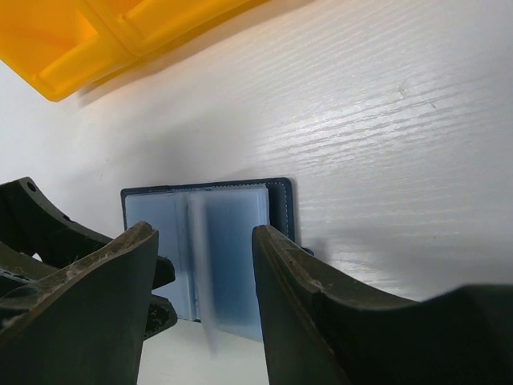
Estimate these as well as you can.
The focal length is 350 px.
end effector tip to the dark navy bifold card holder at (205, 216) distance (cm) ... 9.4
